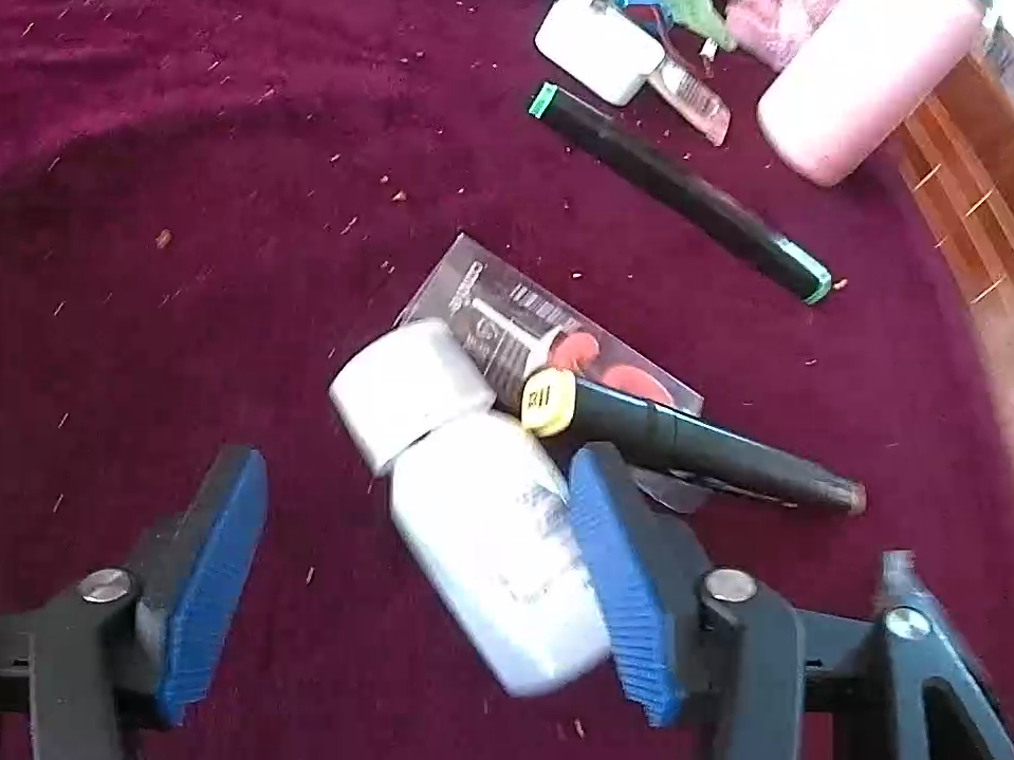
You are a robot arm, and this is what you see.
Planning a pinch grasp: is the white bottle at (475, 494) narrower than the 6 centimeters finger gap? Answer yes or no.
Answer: yes
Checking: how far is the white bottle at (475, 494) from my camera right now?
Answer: The camera is separated from the white bottle at (475, 494) by 11.9 centimeters.
